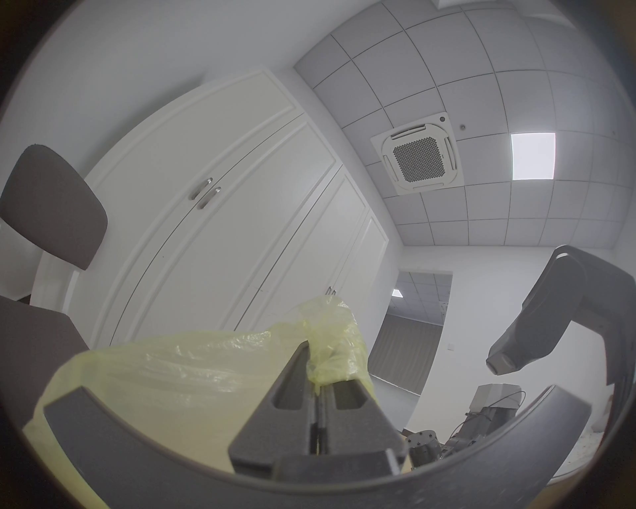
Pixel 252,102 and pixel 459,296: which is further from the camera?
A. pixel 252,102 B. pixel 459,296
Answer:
B
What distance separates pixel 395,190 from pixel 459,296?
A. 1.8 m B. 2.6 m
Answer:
A
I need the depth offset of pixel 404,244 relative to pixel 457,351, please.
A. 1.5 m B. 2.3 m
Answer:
A
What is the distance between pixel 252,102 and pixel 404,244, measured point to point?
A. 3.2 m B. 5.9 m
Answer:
A
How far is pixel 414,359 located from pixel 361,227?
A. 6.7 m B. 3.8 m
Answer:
A
